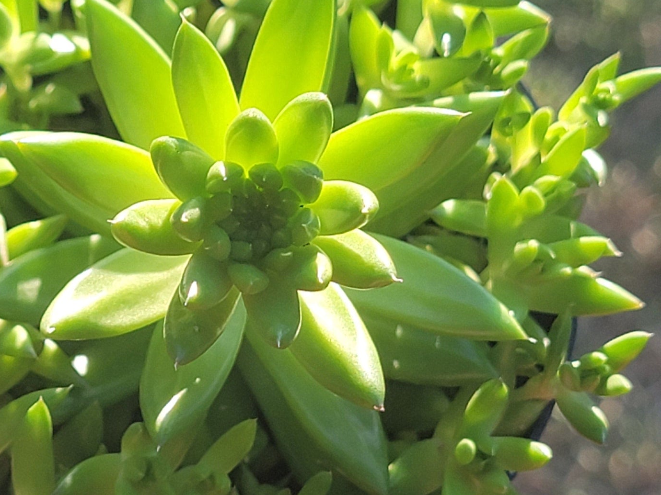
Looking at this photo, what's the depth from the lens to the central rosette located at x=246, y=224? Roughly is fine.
Approx. 0.15 metres
